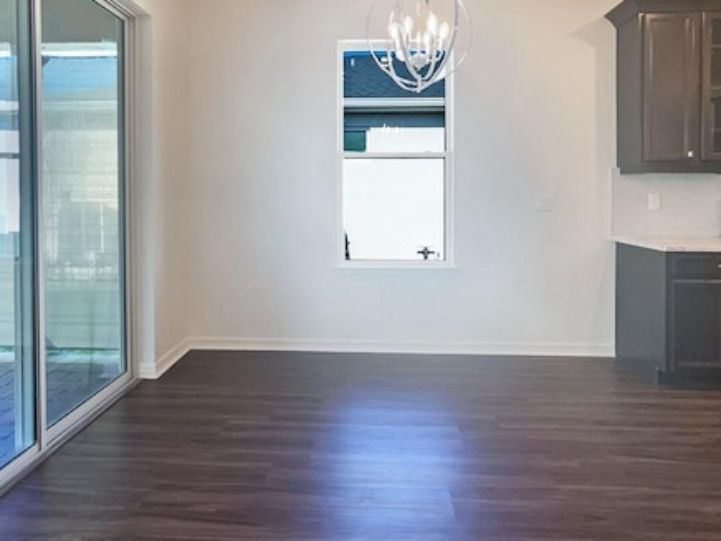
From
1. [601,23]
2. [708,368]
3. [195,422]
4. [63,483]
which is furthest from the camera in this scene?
[601,23]

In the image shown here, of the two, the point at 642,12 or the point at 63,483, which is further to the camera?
the point at 642,12

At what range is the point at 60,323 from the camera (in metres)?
4.00

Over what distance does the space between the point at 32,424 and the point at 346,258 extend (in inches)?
117

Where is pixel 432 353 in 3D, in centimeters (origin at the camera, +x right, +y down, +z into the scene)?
(50, 58, 604)

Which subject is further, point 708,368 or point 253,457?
point 708,368

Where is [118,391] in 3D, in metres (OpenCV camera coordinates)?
(-1.34, 0.67, 4.75)

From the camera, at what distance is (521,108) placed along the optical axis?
19.4ft

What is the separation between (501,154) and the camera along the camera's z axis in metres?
5.93

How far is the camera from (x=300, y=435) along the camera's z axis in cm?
395

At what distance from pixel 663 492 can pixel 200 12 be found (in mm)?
4446

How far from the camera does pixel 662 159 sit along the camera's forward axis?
211 inches

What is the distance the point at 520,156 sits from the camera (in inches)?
233

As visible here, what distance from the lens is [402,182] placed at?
20.2 ft

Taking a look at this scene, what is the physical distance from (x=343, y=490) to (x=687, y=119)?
11.2ft

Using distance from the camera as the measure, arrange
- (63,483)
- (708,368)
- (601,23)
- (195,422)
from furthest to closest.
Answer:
(601,23) → (708,368) → (195,422) → (63,483)

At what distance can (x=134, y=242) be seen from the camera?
5.14m

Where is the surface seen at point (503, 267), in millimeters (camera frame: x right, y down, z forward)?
(982, -21, 5977)

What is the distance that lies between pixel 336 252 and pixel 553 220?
4.92 feet

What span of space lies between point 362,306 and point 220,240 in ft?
3.62

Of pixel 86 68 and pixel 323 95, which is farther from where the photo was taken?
pixel 323 95

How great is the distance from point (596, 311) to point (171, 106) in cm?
313

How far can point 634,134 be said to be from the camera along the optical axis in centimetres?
549
